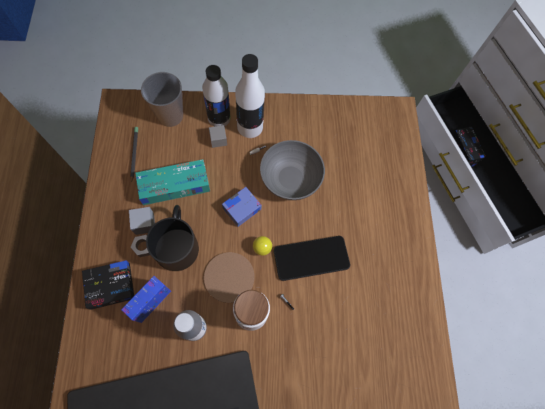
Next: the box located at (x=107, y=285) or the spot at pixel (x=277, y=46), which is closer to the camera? the box located at (x=107, y=285)
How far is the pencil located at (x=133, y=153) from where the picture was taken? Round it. 0.93 metres
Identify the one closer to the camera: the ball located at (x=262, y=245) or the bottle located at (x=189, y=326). the bottle
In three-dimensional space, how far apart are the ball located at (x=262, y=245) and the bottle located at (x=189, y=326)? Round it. 0.22 metres
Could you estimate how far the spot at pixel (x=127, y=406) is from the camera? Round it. 0.75 metres
